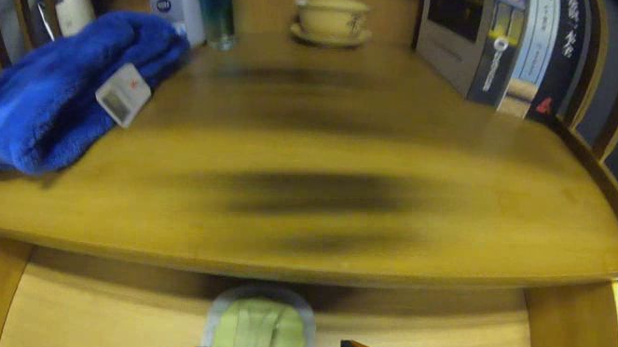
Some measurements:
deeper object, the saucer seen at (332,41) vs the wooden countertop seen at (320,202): saucer
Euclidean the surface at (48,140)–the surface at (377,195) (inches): 7.1
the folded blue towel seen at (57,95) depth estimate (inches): 4.9
